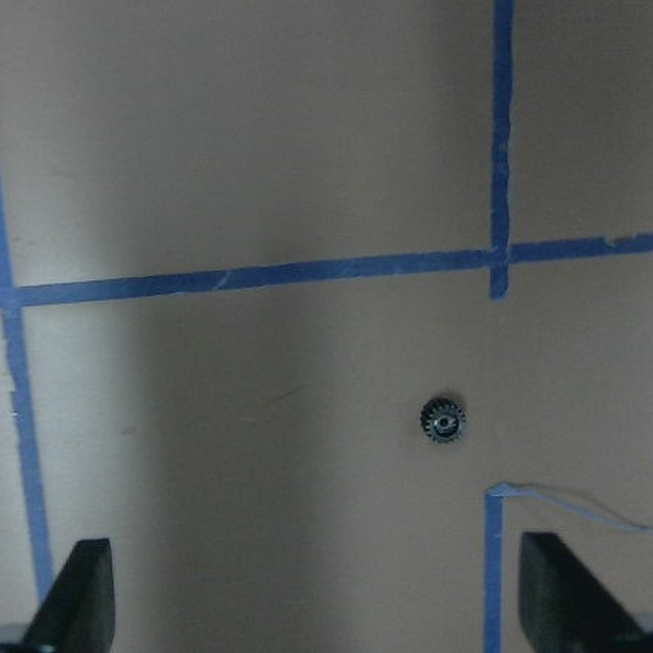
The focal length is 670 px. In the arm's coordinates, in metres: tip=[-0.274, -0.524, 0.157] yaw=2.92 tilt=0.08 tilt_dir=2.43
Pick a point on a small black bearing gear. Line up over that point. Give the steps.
Small black bearing gear: at (443, 416)
Going straight down, the gripper lands at: (260, 369)
Offset right in the picture ≈ 0.094 m
Offset up in the picture ≈ -0.027 m
Picture right, in the arm's axes = (cos(yaw), sin(yaw)) = (cos(2.92), sin(2.92)) = (-0.976, 0.220)
Picture up, in the arm's axes = (-sin(yaw), cos(yaw)) = (-0.220, -0.976)
Move = offset right · picture right + offset up · picture up = 0.094 · (-0.976, 0.220) + (-0.027) · (-0.220, -0.976) = (-0.086, 0.047) m
Target = tip + move = (-0.274, -0.524) + (-0.086, 0.047) = (-0.360, -0.477) m
Distance to move = √((-0.086)² + 0.047²) = 0.098 m
Lined up already (within 0.02 m)? 0.098 ≥ 0.02, so no
